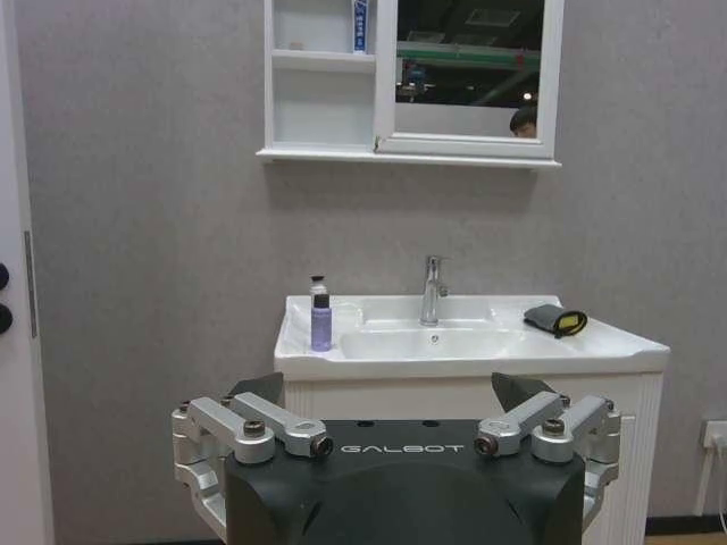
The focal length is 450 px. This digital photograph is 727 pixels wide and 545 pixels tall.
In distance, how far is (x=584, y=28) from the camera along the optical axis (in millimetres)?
1255

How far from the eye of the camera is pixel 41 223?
1180mm

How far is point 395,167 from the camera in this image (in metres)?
1.256

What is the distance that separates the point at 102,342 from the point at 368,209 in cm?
83.7

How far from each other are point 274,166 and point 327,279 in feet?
1.140

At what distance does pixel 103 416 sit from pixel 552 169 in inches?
58.62

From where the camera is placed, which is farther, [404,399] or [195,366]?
[195,366]

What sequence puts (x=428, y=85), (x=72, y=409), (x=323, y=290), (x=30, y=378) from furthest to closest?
(x=72, y=409) → (x=428, y=85) → (x=323, y=290) → (x=30, y=378)

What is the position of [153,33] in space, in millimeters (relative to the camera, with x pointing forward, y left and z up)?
(1147, 550, 637)

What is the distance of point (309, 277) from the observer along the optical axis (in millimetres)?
1273

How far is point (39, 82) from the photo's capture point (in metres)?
1.137

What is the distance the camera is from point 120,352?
4.111ft

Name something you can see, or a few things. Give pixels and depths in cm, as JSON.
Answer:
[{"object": "small purple bottle", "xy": [320, 325], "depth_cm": 95.4}, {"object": "dark cap", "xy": [322, 302], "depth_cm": 96.1}]

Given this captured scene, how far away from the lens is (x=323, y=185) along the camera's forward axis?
1.243 m

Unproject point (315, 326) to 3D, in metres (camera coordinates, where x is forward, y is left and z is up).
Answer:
(0.961, 0.108, -0.104)

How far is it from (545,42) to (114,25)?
1.114 m

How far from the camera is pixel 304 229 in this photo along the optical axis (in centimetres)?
125.5

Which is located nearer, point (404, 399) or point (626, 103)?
point (404, 399)
